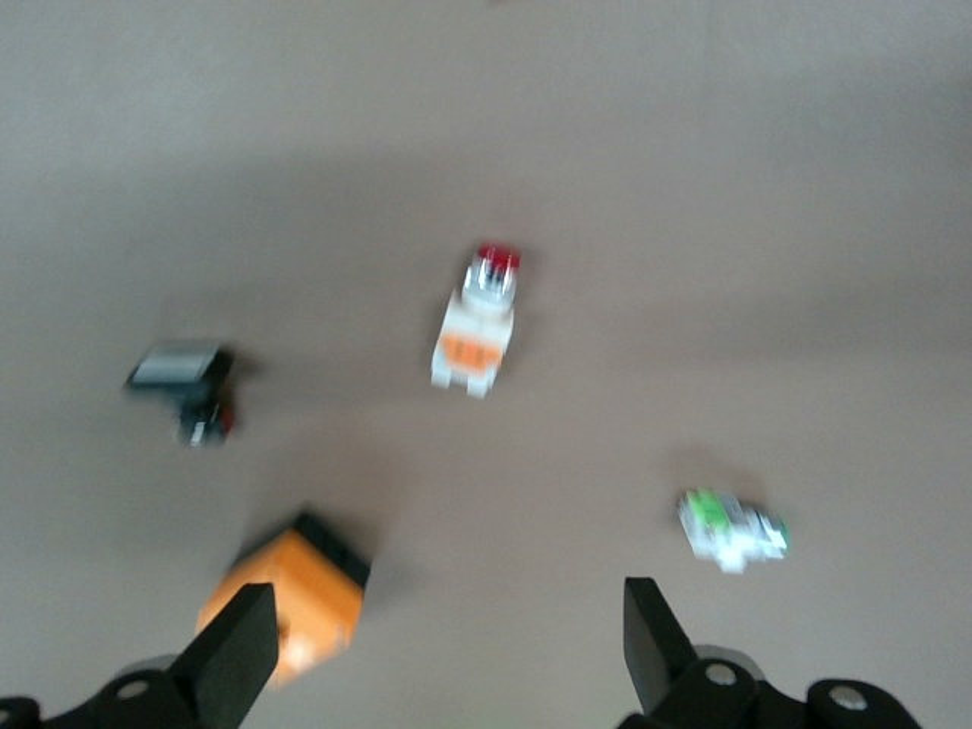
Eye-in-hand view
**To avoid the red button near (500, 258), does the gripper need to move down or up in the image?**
Down

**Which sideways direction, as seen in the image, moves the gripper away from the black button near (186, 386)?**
Right

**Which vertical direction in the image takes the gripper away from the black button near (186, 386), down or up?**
Down

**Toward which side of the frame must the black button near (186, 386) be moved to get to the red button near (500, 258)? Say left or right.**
Right

